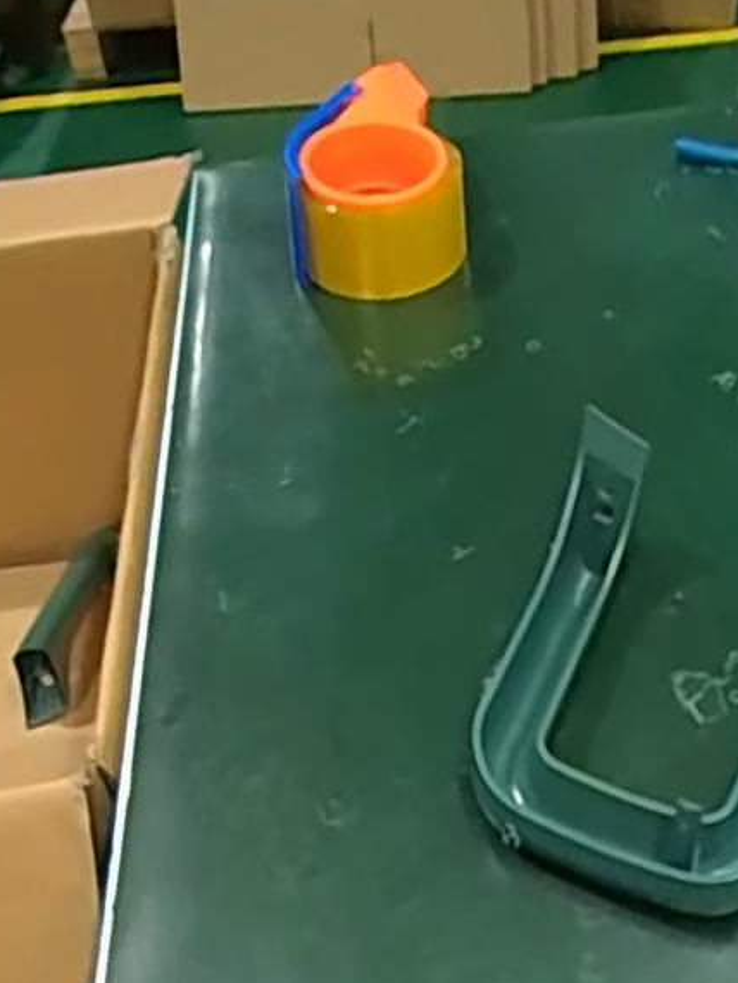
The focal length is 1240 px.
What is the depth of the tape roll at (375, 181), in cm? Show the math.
Opposite edges: (378, 64), (378, 302)
Actual size ≈ 13.4 cm
Size in pixels = 302 - 64 = 238 px
Depth = focal length × actual size / size in pixels = 1240 × 13.4 / 238 = 69.8 cm
